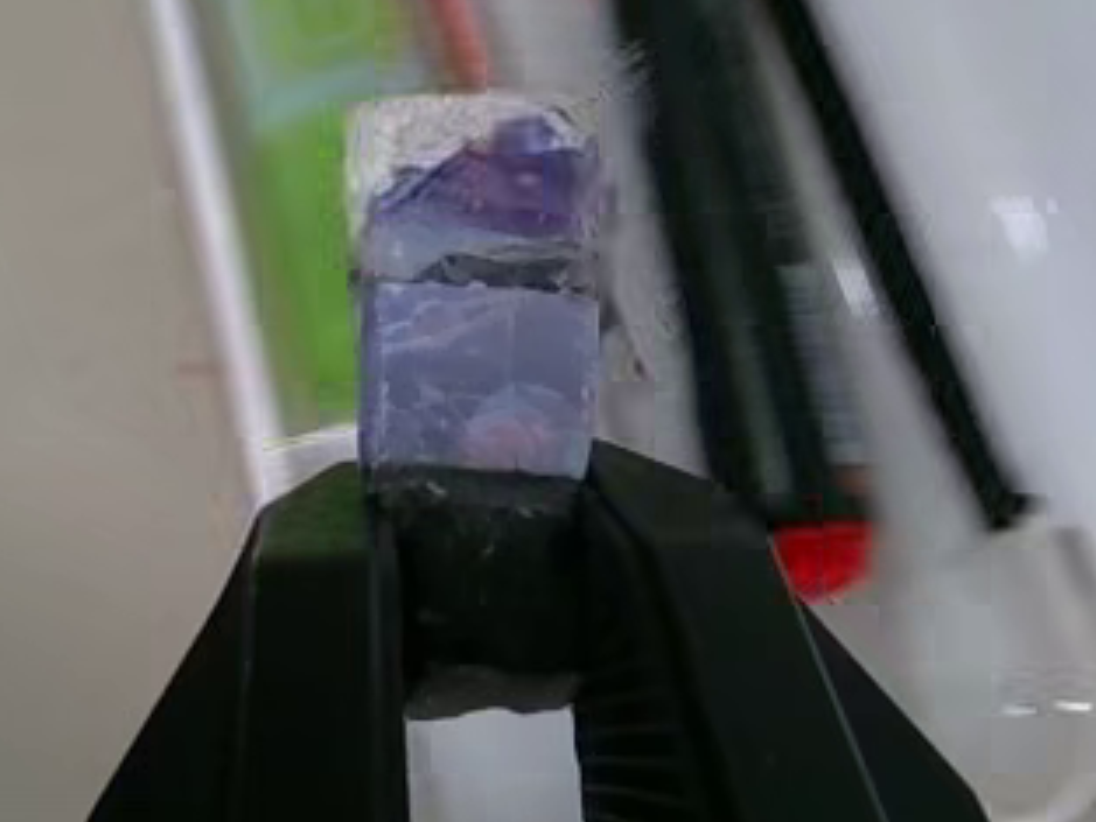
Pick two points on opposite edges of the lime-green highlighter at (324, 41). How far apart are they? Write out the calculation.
Real size ≈ 3.0 cm
Endpoints: (214, 63), (413, 25)
Size in pixels = √((413 − 214)² + (63 − 25)²) = 203 px
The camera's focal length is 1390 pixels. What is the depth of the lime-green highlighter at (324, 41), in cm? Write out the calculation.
Depth = focal length × real size / size in pixels = 1390 × 3.0 / 203 = 20.5 cm
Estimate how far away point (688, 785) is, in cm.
6.5
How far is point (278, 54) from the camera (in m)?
0.191
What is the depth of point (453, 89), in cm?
18.9
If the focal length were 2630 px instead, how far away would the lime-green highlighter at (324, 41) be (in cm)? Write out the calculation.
Depth = focal length × real size / size in pixels = 2630 × 3.0 / 203 = 38.9 cm
